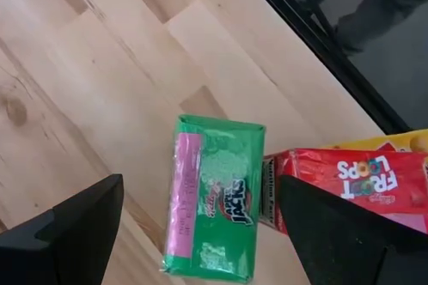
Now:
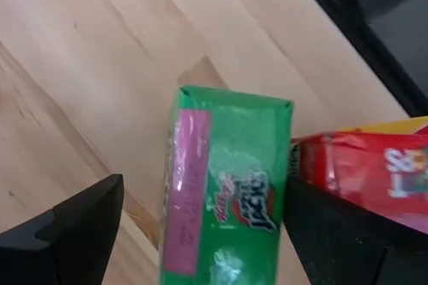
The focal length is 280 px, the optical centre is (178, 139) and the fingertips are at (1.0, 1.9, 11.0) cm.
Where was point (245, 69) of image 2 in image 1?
[239, 95]
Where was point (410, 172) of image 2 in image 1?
[355, 179]
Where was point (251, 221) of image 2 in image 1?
[232, 216]
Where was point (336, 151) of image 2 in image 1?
[300, 163]
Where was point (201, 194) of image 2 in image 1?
[195, 195]
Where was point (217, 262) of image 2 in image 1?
[207, 247]
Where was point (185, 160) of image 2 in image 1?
[182, 171]
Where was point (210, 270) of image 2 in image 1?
[201, 255]
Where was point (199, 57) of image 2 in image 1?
[199, 86]
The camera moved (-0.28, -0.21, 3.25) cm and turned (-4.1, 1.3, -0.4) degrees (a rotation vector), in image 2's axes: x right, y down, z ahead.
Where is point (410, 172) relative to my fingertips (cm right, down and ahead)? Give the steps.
Same point in image 1: (355, 179)
Lens distortion: small
Corrected for the turn = (355, 179) rotated by (4.1, -1.3, 0.4) degrees = (345, 159)
Disparity in x = 345 − 410 = -65 px
Pixels from centre = 345 − 178 = 167 px
Depth = (focal length × move right − pixels from centre × move ahead) / disparity = (280 × (-0.28) − 167 × 3.25) / (-65) = (-78.4 − 542.75) / (-65) = -621.15 / (-65) = 9.6 cm
Right of the camera = (x − centre x) × depth / focal length = (410 − 178) × 9.6 / 280 = 8.0 cm
Down from the camera = (y − centre y) × depth / focal length = (172 − 139) × 9.6 / 280 = 1.1 cm
From the fingertips = (right, down, depth) − fingertips = (8.0, 1.1, 9.6) − (1.0, 1.9, 11.0) = (7.0, -0.8, -1.4) cm
Between the fingers? no
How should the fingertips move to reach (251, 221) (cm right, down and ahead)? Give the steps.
Same point in image 1: (232, 216)
Lens distortion: small
Corrected for the turn = (232, 216) rotated by (4.1, -1.3, 0.4) degrees = (224, 195)
Disparity in x = 224 − 251 = -27 px
Pixels from centre = 224 − 178 = 46 px
Depth = (focal length × move right − pixels from centre × move ahead) / disparity = (280 × (-0.28) − 46 × 3.25) / (-27) = (-78.4 − 149.5) / (-27) = -227.9 / (-27) = 8.4 cm
Right of the camera = (x − centre x) × depth / focal length = (251 − 178) × 8.4 / 280 = 2.2 cm
Down from the camera = (y − centre y) × depth / focal length = (221 − 139) × 8.4 / 280 = 2.5 cm
From the fingertips = (right, down, depth) − fingertips = (2.2, 2.5, 8.4) − (1.0, 1.9, 11.0) = (1.2, 0.6, -2.6) cm
Between the fingers? maybe
